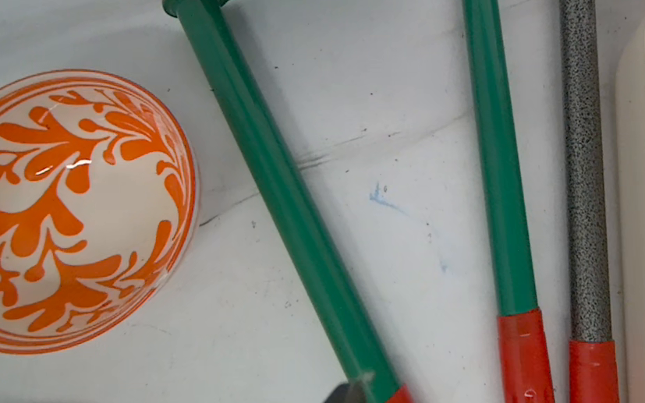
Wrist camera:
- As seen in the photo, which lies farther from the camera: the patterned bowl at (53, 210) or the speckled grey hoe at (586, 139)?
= patterned bowl
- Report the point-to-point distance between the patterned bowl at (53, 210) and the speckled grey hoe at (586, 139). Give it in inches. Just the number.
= 10.8
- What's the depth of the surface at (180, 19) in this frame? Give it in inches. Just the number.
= 12.2
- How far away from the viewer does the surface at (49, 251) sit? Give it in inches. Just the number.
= 12.3
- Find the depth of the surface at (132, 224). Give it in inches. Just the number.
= 12.4
